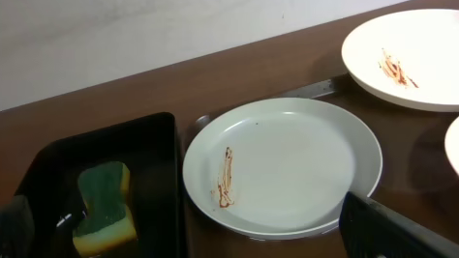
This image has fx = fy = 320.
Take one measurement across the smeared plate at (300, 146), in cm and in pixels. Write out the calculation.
Real span ~ 18.2 cm
Edges: (183, 169), (381, 169)
Span in pixels = 381 - 183 = 198 px
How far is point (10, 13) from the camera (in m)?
0.582
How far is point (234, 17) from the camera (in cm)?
58.7
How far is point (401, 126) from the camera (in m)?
0.318
